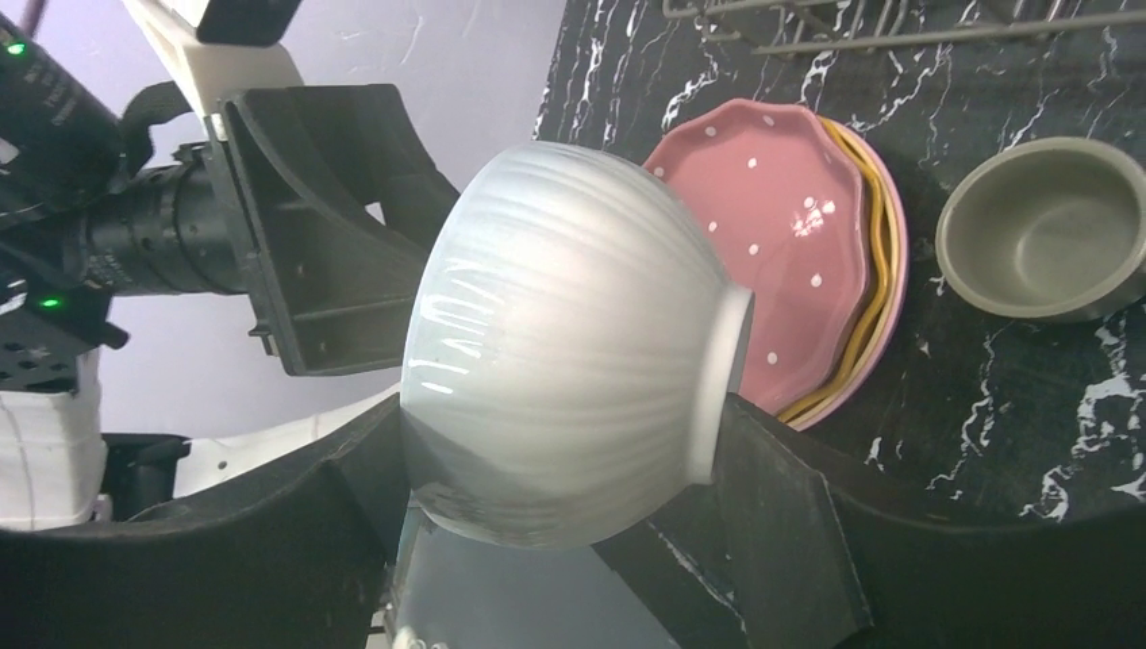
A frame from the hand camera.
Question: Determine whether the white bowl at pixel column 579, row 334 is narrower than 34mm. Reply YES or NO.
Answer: NO.

